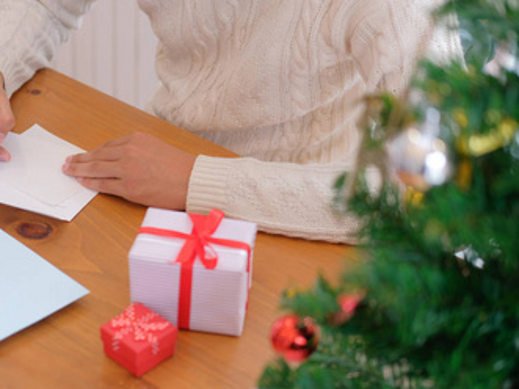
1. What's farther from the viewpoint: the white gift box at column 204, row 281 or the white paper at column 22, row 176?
The white paper
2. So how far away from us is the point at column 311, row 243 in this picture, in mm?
About 1044 mm
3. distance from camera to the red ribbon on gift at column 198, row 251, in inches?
About 35.9 in
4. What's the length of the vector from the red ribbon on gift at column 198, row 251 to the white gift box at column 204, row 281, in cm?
About 2.6 cm
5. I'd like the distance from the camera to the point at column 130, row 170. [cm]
About 107.1 cm
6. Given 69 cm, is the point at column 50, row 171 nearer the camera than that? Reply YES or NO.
NO
